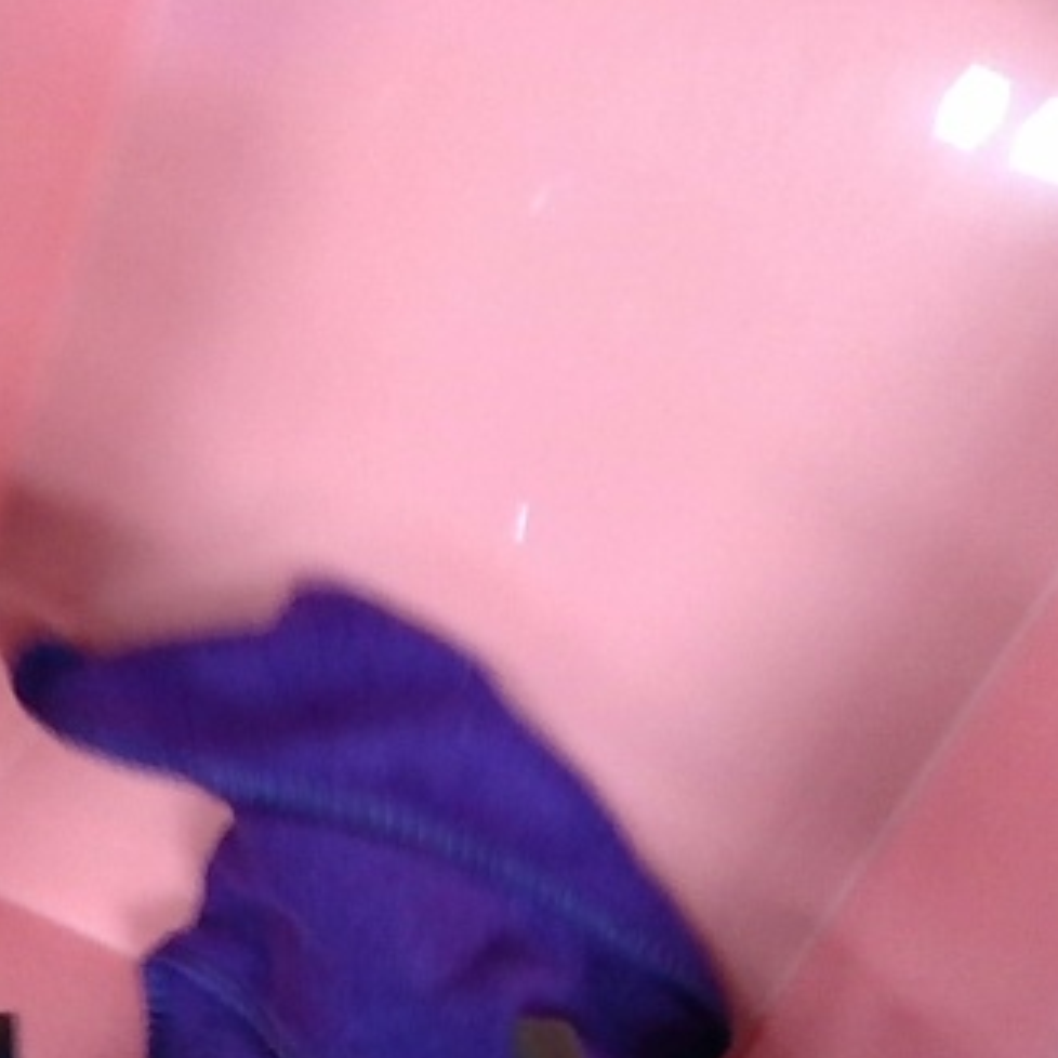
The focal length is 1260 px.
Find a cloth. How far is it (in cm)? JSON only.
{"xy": [413, 942], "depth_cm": 27.5}
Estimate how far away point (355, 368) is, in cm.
27.3
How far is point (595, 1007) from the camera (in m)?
0.296
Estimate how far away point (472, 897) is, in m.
0.284
